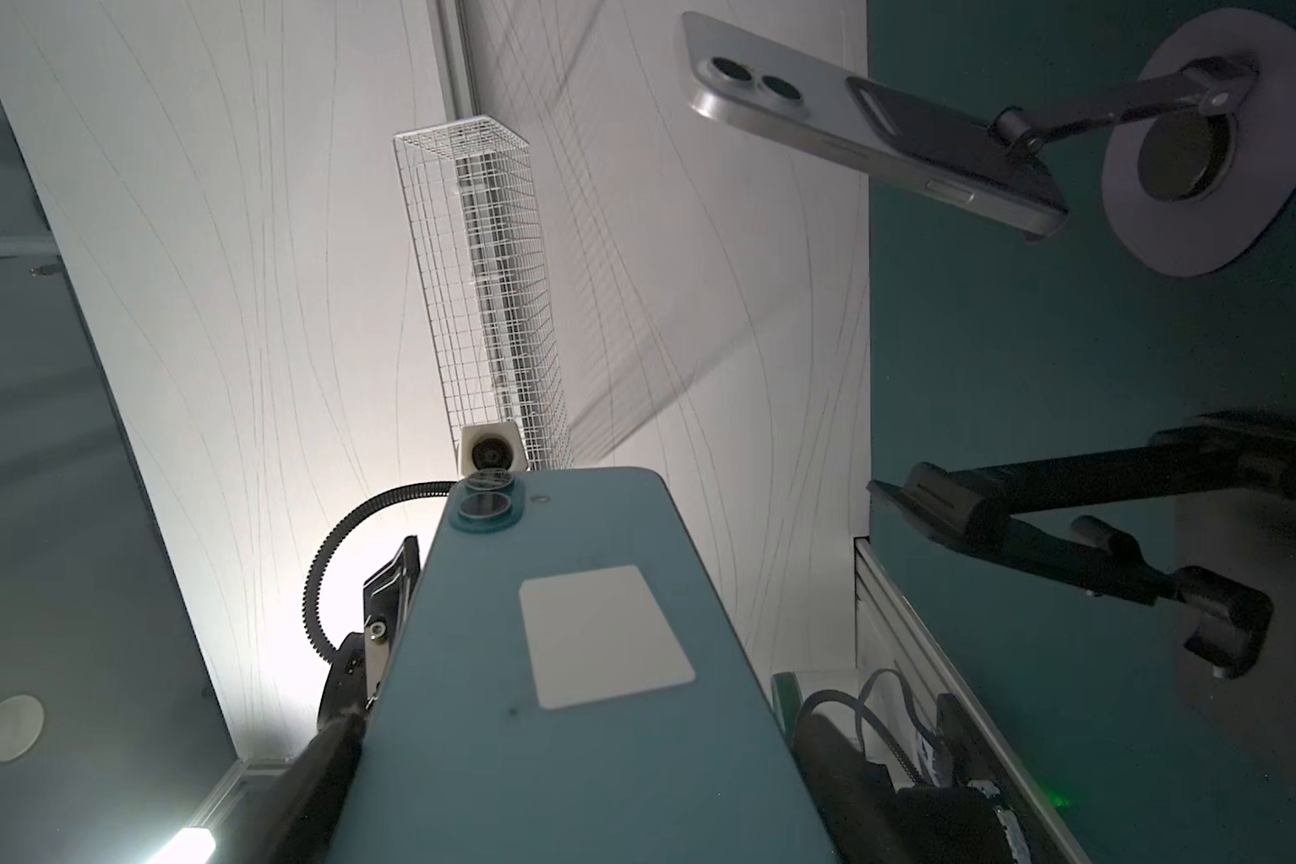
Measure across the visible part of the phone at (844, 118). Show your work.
Physical size ≈ 14.5 cm
Opposite edges: (682, 57), (1064, 200)
Size in pixels = √((1064 - 682)² + (200 - 57)²) = 408 px
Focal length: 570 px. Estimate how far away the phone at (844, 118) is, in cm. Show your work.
Depth = focal length × physical size / size in pixels = 570 × 14.5 / 408 = 20.3 cm
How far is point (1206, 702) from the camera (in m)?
0.231
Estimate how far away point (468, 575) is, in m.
0.137
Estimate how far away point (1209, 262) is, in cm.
21.1
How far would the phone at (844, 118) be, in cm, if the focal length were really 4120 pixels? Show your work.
Depth = focal length × physical size / size in pixels = 4120 × 14.5 / 408 = 146.4 cm
